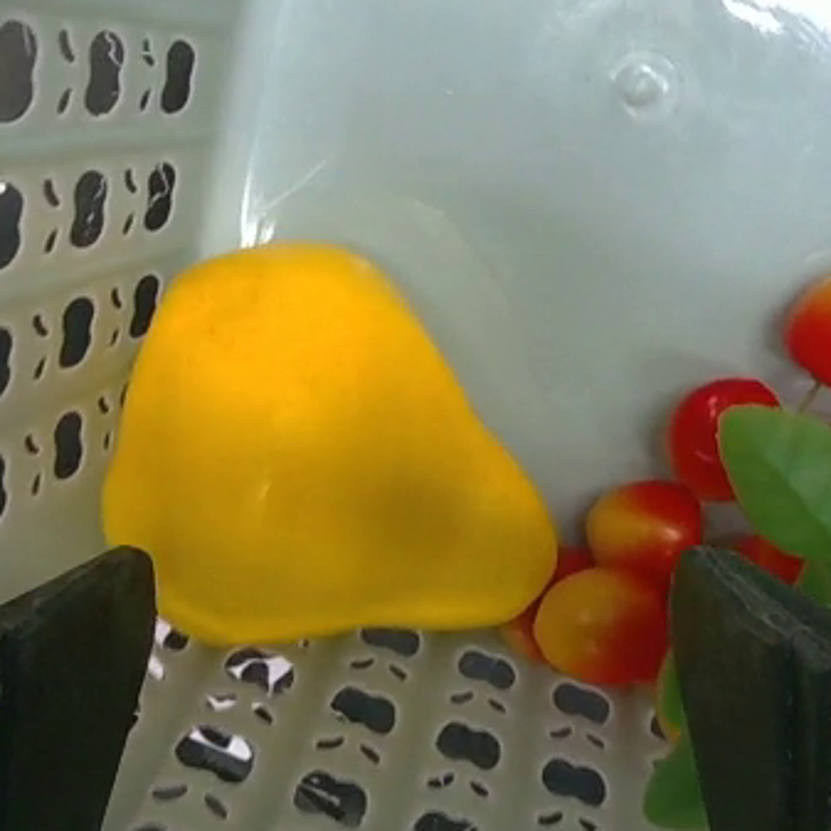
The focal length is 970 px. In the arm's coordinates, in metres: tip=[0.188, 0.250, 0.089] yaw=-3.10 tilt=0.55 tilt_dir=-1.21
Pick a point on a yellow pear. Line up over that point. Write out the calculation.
Yellow pear: pixel (316, 447)
Where the gripper would land: (444, 497)
Error right in the picture ≈ -0.018 m
Error up in the picture ≈ 0.013 m
Picture right, in the arm's axes = (cos(yaw), sin(yaw)) = (cos(-3.10), sin(-3.10)) = (-0.999, -0.042)
Picture up, in the arm's axes = (-sin(yaw), cos(yaw)) = (0.042, -0.999)
Move = error right × picture right + error up × picture up = -0.018 × (-0.999, -0.042) + 0.013 × (0.042, -0.999) = (0.019, -0.012) m
New position = tip + move = (0.188, 0.250) + (0.019, -0.012) = (0.207, 0.238) m
Length of the move = √(0.019² + (-0.012)²) = 0.022 m
Lined up before the move (within 0.02 m)? 0.022 ≥ 0.02, so no
